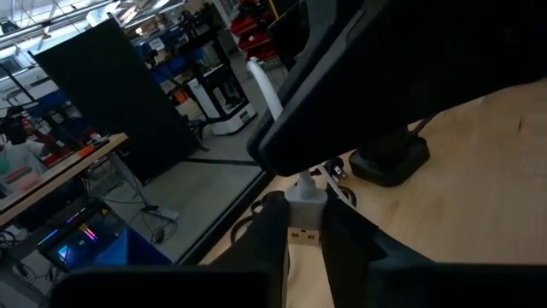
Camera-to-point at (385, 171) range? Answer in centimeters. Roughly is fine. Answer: 32 cm.
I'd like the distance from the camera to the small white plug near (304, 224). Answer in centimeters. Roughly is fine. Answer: 10 cm.
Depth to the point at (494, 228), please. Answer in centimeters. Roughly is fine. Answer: 23 cm.
